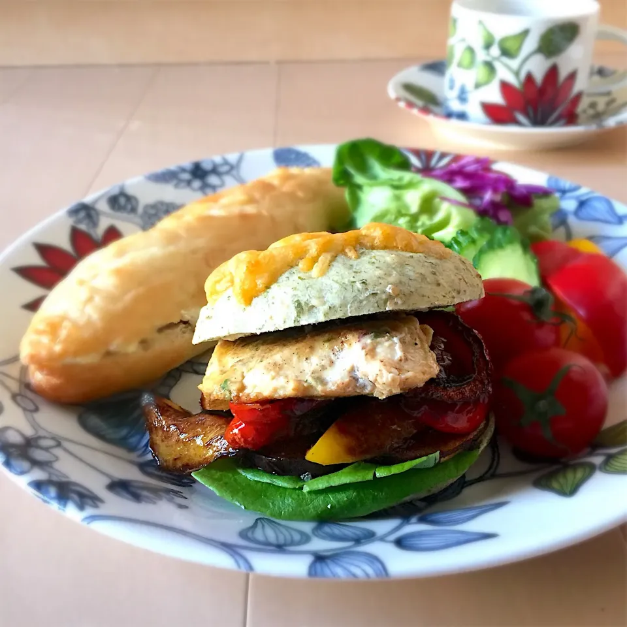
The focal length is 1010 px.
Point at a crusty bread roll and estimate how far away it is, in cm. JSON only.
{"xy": [161, 285], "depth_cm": 35.4}
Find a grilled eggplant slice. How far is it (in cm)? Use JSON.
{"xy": [184, 435], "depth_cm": 31.1}
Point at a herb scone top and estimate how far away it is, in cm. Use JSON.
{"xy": [332, 281], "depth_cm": 27.3}
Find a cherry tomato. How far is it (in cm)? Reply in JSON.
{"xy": [512, 319], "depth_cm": 34.0}
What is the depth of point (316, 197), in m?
0.42
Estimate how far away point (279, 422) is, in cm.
29.2
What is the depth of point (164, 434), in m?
0.31
